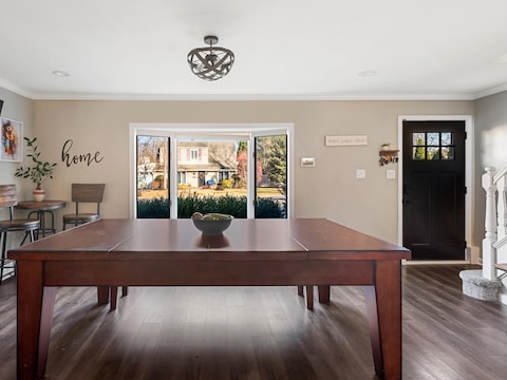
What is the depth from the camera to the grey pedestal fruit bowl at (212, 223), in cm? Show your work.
Edges: (191, 217), (233, 219)
Actual size across the line of sight ≈ 28.2 cm
Apparent size = √((233 - 191)² + (219 - 217)²) = 42 px
Focal length ≈ 330 px
Distance = focal length · actual size / apparent size = 330 · 28.2 / 42 = 221.6 cm
